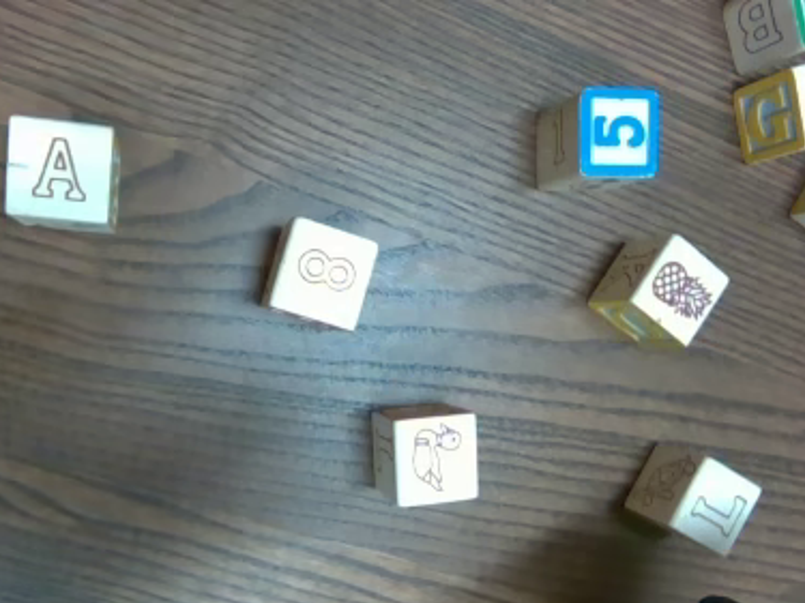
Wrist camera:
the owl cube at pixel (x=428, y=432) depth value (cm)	23.8
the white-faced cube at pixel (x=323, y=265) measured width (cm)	3.1
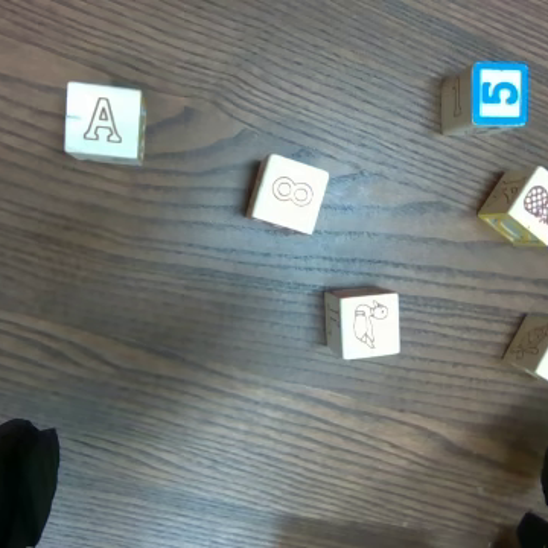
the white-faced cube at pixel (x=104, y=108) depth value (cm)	20.9
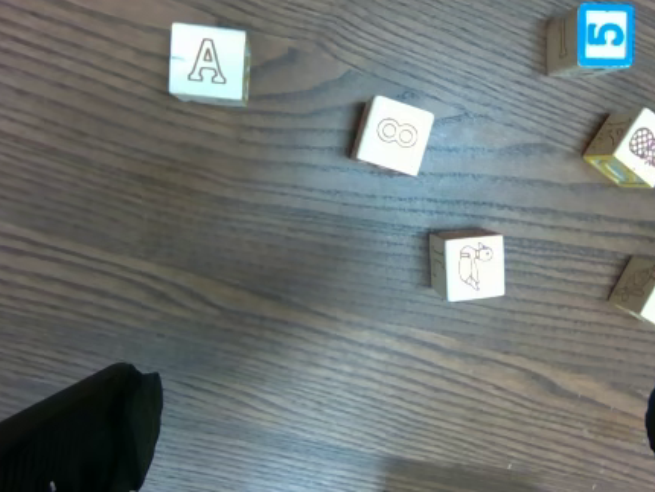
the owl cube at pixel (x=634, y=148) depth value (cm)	25.0
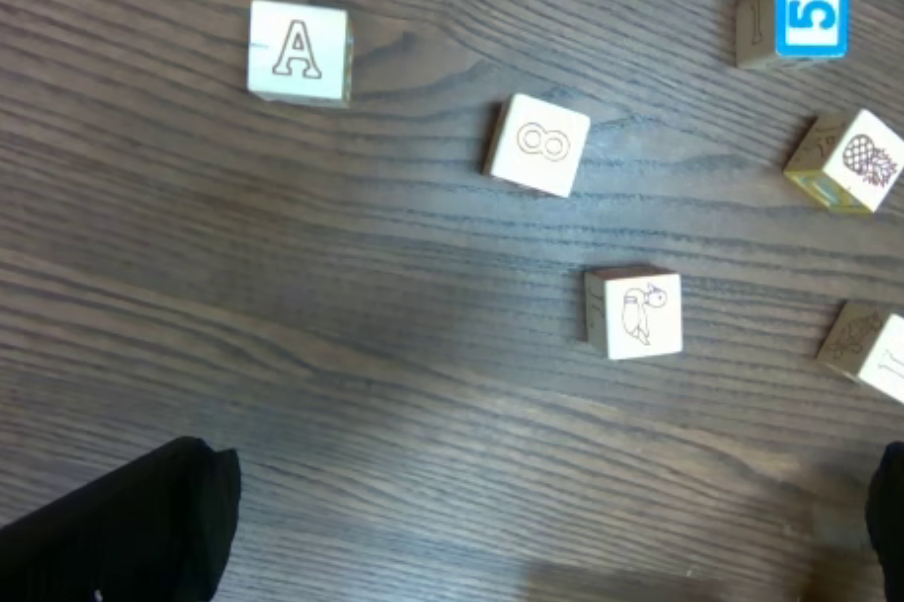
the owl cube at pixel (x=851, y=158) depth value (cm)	25.1
